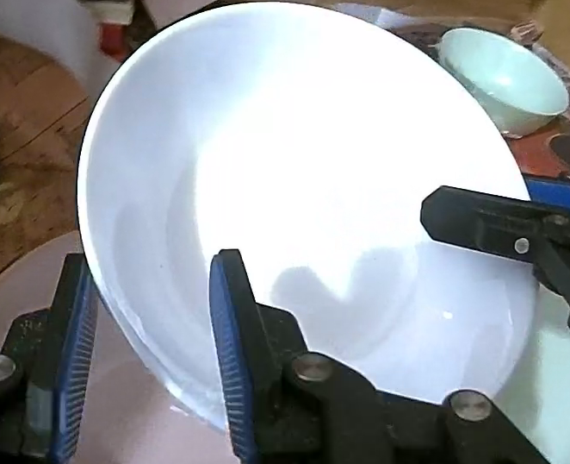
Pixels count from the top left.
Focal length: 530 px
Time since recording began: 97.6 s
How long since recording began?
97.6 s
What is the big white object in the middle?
A white bowl
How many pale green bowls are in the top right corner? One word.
One
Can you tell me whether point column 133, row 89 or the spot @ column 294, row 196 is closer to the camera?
The closer one is point column 133, row 89.
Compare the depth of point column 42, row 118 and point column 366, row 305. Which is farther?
It's point column 42, row 118.
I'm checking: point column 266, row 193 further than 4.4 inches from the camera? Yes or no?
Yes
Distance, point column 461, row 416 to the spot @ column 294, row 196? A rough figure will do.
Just about 4 inches.
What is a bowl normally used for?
It is used for holding food or liquids.
